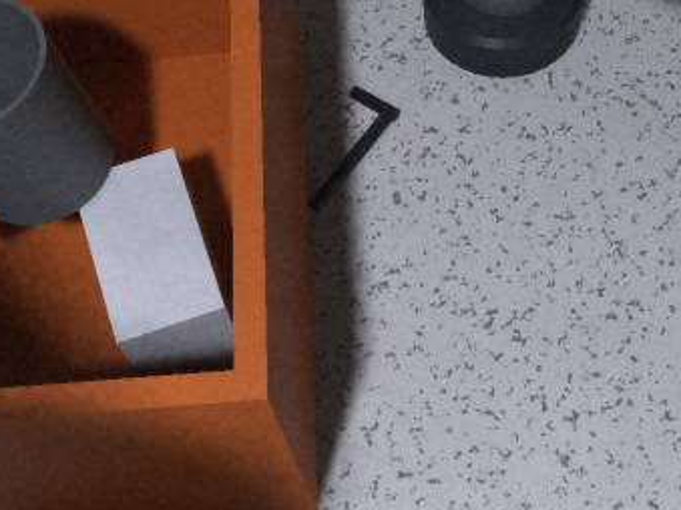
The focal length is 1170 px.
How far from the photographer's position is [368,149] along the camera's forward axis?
68.0cm

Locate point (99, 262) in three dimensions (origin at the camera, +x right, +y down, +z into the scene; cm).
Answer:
(-11.9, 0.4, 58.7)

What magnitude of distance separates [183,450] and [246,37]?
179 millimetres

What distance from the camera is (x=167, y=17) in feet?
2.267

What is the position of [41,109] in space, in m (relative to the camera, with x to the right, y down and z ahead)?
(-0.135, -0.065, 0.542)

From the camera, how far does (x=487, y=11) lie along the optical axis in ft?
2.217

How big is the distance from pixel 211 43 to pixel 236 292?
291 mm

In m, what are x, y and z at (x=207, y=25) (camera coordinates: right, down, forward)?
(-0.077, -0.133, 0.698)

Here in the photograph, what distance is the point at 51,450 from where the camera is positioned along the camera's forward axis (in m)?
0.481

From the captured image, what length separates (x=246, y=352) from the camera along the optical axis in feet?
1.471

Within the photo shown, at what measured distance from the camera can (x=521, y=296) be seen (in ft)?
2.080

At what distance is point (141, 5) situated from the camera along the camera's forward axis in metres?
0.681

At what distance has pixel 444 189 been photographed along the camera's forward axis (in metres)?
0.669

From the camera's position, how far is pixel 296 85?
672 millimetres
